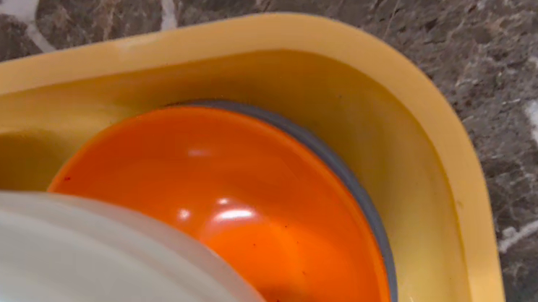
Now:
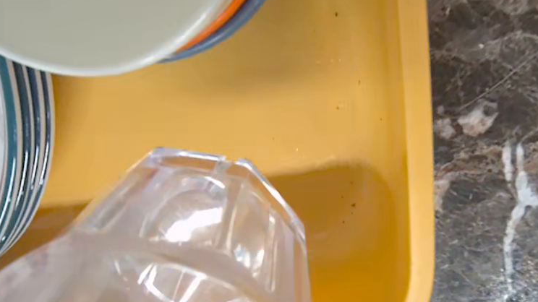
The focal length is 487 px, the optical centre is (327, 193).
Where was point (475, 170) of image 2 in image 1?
out of view
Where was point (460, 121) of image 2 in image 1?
out of view
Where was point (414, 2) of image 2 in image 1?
out of view
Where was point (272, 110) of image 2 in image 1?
out of view
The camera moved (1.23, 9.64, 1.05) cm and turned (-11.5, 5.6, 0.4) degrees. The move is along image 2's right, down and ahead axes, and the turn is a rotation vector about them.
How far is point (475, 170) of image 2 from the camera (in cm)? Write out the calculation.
In image 1: out of view, so can't triangulate
Depth ≈ 21.9 cm
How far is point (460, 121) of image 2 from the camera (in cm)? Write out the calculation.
In image 1: out of view, so can't triangulate
Depth ≈ 21.2 cm
